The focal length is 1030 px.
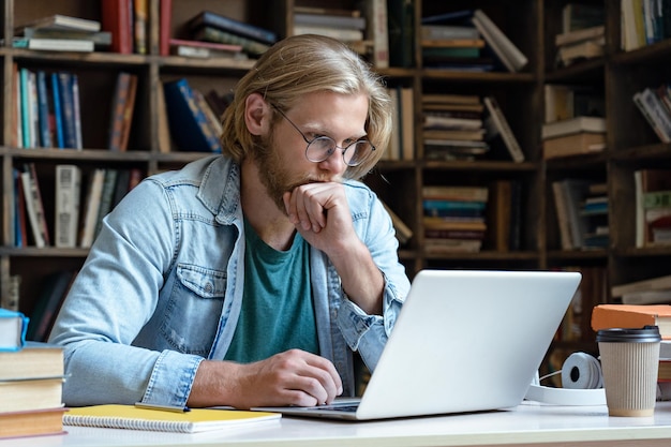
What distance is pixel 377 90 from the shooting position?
2045 millimetres

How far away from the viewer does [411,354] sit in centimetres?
127

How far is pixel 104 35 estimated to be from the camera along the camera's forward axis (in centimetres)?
350

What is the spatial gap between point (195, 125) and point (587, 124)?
1.38 meters

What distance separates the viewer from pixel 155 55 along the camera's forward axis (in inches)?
139

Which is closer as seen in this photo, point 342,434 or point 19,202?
point 342,434

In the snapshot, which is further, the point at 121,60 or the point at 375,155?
the point at 121,60

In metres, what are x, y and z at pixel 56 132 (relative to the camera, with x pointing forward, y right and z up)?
(3.49, -0.94, 0.31)

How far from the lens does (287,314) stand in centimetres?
198

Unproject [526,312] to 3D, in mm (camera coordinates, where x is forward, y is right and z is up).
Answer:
(1394, 258, -120)

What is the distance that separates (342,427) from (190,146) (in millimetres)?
2552

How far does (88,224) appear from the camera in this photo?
3.50 metres

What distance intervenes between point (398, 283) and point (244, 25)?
1.94 m

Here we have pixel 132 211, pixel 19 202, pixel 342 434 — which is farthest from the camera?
pixel 19 202

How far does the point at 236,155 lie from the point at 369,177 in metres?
2.01

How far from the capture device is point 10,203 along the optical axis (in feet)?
11.1

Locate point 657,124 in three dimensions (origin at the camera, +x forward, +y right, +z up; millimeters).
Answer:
(3473, 1081, 331)

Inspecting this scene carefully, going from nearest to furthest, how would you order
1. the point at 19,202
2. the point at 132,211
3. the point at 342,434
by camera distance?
the point at 342,434 → the point at 132,211 → the point at 19,202

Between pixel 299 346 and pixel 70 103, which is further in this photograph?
pixel 70 103

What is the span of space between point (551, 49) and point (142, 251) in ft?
8.52

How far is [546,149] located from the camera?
153 inches

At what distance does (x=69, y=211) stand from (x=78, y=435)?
8.03 feet

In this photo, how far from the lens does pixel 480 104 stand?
13.1ft
